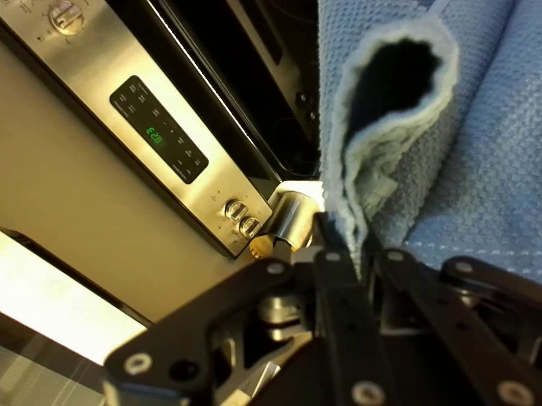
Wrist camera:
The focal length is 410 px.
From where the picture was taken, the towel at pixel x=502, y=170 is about 16.5 cm away.
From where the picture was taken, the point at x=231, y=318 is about 10.2 cm away.
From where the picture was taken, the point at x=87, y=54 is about 71.2 cm away.
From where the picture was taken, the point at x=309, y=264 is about 13.0 cm away.
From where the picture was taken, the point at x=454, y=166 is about 17.2 cm away.
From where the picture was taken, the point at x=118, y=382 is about 8.0 cm away.
